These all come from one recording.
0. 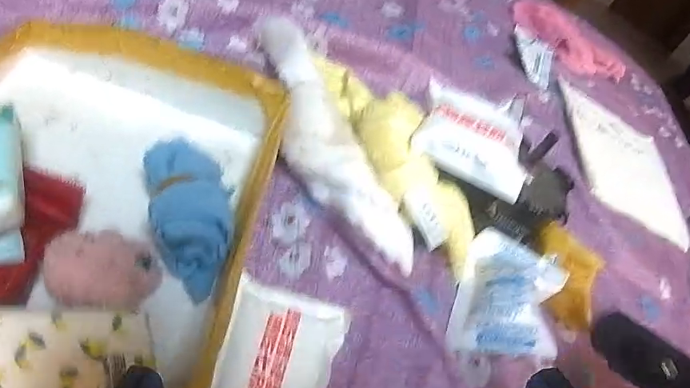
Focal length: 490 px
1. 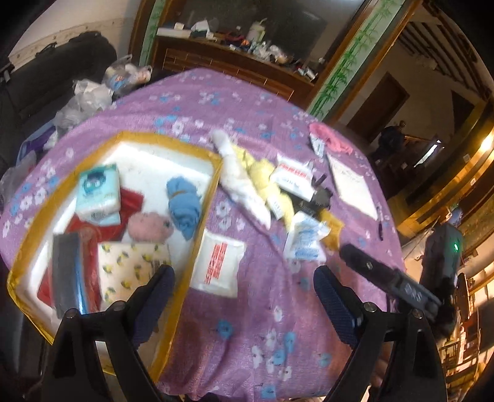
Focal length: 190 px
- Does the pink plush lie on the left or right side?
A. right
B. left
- B
